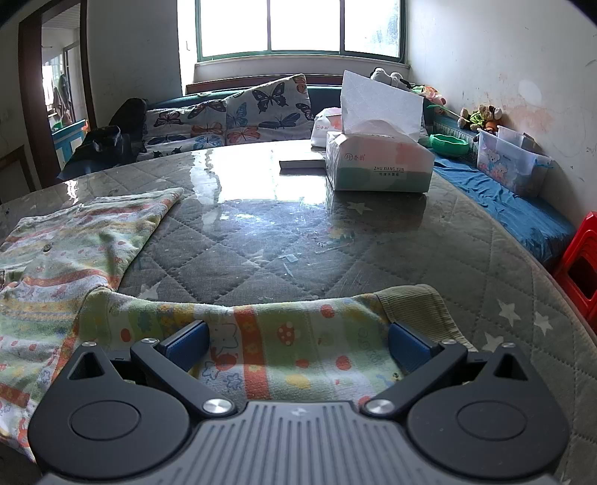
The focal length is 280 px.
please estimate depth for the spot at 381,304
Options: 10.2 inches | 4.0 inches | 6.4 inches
6.4 inches
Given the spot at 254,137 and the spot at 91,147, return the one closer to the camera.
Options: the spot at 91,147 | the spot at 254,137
the spot at 91,147
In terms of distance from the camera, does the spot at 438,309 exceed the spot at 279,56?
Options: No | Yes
No
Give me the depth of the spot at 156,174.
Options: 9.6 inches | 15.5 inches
15.5 inches
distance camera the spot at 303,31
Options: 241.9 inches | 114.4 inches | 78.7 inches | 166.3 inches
78.7 inches
